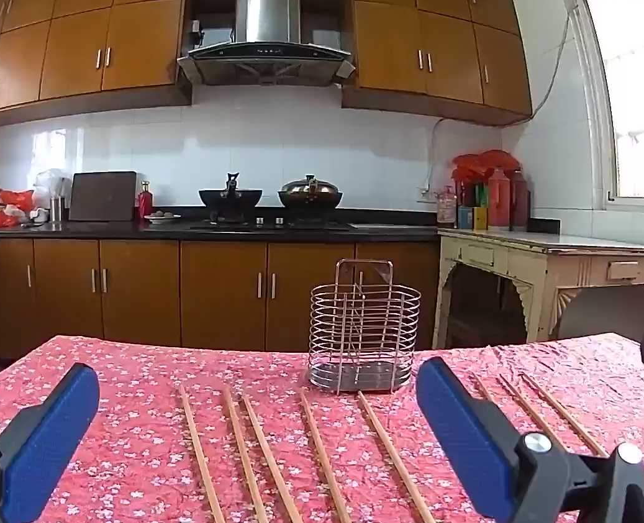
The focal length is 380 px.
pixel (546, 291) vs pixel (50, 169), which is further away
pixel (50, 169)

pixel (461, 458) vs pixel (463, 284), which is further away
pixel (463, 284)

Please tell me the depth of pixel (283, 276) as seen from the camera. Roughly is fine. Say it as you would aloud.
one hundred sixty-one centimetres

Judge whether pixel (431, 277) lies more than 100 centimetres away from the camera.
yes

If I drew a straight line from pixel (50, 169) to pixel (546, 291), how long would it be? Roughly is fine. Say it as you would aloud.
two hundred fifty-three centimetres

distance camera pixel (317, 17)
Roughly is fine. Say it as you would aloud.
two hundred one centimetres

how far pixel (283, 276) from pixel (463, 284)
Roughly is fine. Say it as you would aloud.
eighty-two centimetres

